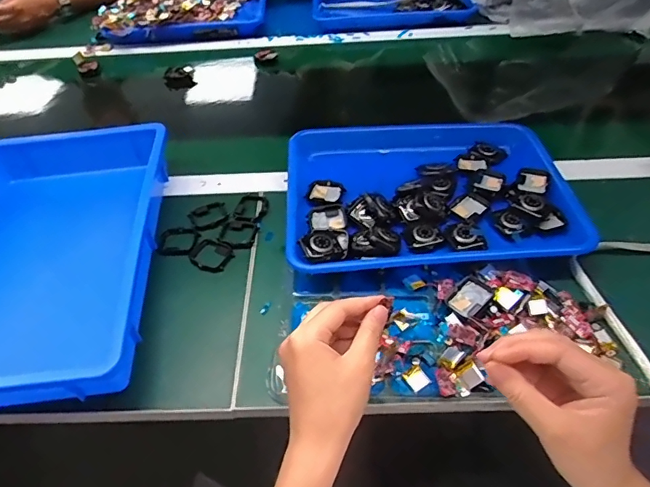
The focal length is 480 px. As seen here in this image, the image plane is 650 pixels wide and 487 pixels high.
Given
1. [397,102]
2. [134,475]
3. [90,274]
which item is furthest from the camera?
[397,102]

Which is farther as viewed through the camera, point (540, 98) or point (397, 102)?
point (397, 102)

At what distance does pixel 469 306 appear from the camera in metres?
0.47

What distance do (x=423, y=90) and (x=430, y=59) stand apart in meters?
0.10

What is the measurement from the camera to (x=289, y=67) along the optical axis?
1.28 meters

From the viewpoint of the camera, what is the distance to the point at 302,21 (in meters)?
0.92

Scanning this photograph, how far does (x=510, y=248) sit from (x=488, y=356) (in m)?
0.21

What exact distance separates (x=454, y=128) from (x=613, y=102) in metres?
0.49

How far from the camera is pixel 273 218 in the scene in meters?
0.58

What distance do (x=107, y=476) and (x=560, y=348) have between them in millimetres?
961

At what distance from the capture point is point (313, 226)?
531 millimetres

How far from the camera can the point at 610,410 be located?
0.981 ft

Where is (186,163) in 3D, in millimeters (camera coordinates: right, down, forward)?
(-203, -117, 697)

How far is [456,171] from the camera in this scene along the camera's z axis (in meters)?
0.57

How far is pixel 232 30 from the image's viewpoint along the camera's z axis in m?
0.90

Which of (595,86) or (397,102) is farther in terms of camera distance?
(397,102)

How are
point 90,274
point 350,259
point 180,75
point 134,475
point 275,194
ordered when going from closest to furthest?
point 350,259 < point 275,194 < point 90,274 < point 180,75 < point 134,475

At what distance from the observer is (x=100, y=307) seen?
2.243 ft

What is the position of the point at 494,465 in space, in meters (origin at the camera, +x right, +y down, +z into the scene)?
(0.178, 0.233, 0.499)

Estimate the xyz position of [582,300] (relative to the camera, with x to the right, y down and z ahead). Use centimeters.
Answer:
(25.8, 5.7, 47.8)

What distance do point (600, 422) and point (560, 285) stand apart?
209 mm

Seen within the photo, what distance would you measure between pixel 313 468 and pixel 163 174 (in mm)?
435

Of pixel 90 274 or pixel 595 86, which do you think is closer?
pixel 90 274
